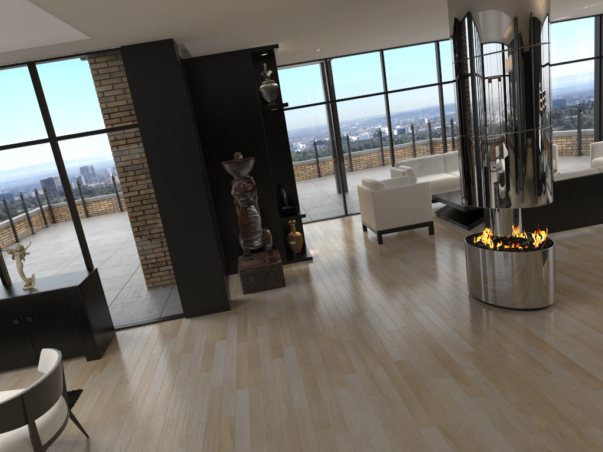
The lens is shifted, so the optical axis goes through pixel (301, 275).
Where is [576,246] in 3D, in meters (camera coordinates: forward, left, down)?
(5.80, -3.07, -0.32)

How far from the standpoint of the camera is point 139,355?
482 cm

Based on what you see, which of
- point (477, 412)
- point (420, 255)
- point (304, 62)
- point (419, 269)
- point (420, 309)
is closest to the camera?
point (477, 412)

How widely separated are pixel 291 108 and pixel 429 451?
727cm

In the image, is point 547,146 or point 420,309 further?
point 420,309

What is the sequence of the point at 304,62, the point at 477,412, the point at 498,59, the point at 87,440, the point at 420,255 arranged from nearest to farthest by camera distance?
the point at 477,412 → the point at 87,440 → the point at 498,59 → the point at 420,255 → the point at 304,62

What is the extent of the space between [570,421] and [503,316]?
1.54m

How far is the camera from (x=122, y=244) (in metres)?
5.40

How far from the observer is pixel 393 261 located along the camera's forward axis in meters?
6.40

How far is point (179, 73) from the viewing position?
492 cm

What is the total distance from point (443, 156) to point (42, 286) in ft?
22.8

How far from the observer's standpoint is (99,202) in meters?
5.26

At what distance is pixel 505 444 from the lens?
2816 millimetres

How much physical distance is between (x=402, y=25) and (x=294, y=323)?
409 cm

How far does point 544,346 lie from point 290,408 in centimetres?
189

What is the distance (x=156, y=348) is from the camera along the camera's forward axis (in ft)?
16.2

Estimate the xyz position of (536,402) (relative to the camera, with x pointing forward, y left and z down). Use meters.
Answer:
(3.14, -1.42, 0.76)

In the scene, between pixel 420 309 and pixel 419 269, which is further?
pixel 419 269

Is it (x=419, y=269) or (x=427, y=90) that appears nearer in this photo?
(x=419, y=269)

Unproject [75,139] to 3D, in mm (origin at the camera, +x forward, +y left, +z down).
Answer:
(5073, 2210, -1328)

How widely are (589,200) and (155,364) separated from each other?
492 cm

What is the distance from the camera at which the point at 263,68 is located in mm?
7059

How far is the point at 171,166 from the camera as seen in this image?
5143 millimetres
